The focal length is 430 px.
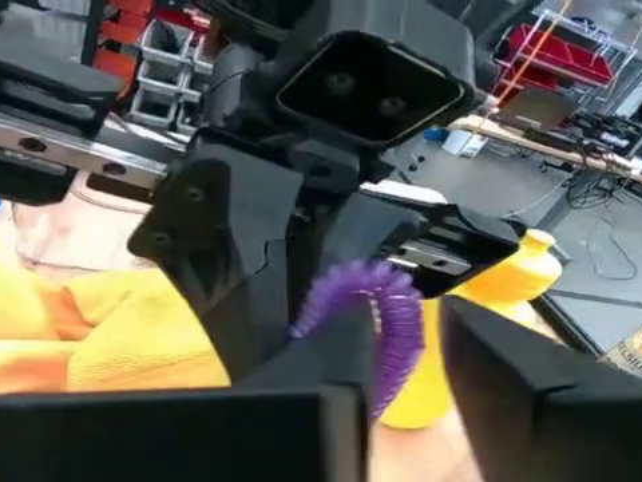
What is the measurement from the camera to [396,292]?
106 mm

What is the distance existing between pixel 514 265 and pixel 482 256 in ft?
0.280

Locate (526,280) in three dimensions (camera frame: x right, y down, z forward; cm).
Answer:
(12.4, 2.4, 26.2)

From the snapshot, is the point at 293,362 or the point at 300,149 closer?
the point at 293,362

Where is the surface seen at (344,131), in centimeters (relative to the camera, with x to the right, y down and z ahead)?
(0.8, -3.8, 15.6)

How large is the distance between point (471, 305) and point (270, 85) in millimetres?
93

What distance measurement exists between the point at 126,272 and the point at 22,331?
0.274 ft

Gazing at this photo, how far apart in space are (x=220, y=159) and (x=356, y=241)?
0.173ft

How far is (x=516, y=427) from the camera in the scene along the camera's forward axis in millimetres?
59

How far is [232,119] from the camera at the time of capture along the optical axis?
5.95 inches

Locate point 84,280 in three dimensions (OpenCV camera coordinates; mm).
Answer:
(-174, 29, 347)

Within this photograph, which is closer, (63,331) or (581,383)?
(581,383)

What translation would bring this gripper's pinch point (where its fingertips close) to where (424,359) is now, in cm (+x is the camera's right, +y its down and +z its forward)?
(5.2, 6.4, 20.0)

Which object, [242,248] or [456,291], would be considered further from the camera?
[456,291]

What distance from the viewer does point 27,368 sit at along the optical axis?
0.281 m

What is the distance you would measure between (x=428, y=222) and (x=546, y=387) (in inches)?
4.79

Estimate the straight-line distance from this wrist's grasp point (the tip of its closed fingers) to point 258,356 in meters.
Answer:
0.038

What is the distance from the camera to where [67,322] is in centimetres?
32.7

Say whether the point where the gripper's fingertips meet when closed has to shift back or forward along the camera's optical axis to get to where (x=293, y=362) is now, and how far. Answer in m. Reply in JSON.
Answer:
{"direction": "back", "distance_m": 0.037}

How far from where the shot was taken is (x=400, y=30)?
12.3 centimetres

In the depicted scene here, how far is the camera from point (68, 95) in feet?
0.432

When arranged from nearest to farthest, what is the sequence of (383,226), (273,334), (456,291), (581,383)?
(581,383) → (273,334) → (383,226) → (456,291)

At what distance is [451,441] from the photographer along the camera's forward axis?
36.1 centimetres

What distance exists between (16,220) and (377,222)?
0.315 meters

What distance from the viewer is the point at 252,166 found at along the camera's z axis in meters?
0.149

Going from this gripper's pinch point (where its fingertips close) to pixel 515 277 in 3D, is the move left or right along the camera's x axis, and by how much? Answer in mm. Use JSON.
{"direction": "right", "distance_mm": 97}

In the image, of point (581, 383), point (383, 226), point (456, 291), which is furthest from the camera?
point (456, 291)
